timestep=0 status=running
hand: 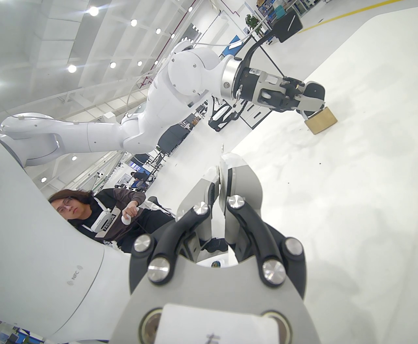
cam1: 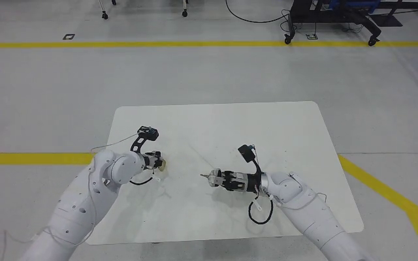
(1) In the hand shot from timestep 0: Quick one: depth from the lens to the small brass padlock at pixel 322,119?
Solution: 281 millimeters
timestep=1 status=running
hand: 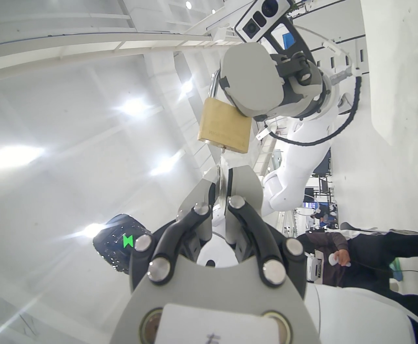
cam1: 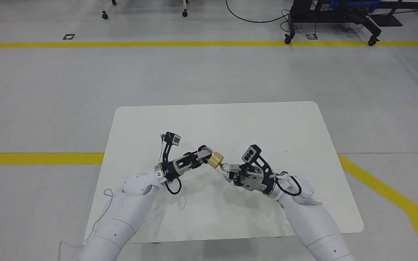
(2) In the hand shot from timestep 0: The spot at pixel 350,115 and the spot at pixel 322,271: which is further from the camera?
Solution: The spot at pixel 350,115
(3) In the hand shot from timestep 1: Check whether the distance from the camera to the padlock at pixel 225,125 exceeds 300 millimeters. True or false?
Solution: False
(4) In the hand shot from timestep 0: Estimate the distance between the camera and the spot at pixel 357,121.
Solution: 241 millimeters
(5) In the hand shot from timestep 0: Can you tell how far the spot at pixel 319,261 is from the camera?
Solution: 172 millimeters
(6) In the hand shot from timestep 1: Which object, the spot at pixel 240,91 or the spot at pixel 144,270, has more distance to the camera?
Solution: The spot at pixel 240,91
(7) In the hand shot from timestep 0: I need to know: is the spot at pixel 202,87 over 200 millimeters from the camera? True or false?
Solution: True
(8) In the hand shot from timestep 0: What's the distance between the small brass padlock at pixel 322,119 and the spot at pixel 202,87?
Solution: 231 millimeters
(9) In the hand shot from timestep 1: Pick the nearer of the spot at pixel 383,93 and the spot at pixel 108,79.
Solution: The spot at pixel 383,93
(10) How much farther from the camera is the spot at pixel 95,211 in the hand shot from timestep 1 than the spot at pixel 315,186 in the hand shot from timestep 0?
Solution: 2256 millimeters
